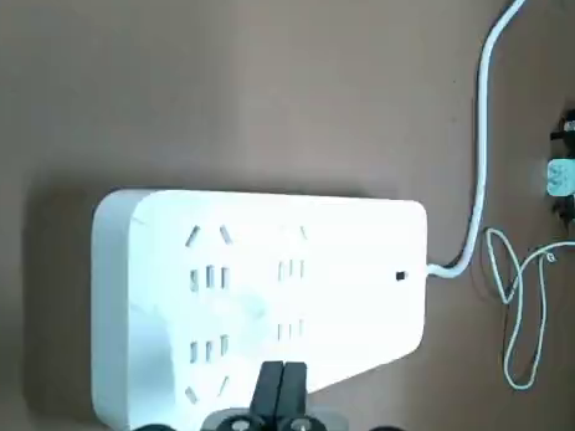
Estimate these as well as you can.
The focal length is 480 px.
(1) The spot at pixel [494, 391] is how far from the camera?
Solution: About 44.2 centimeters.
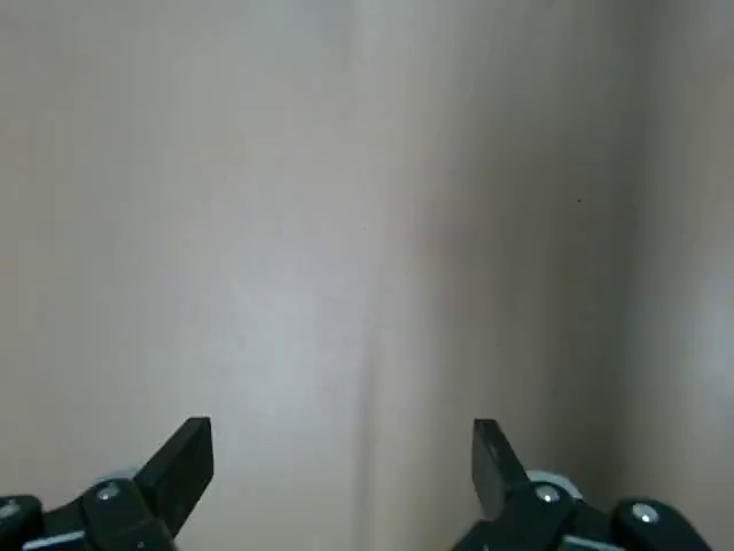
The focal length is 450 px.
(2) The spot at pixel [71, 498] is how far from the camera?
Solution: About 65.3 centimeters.
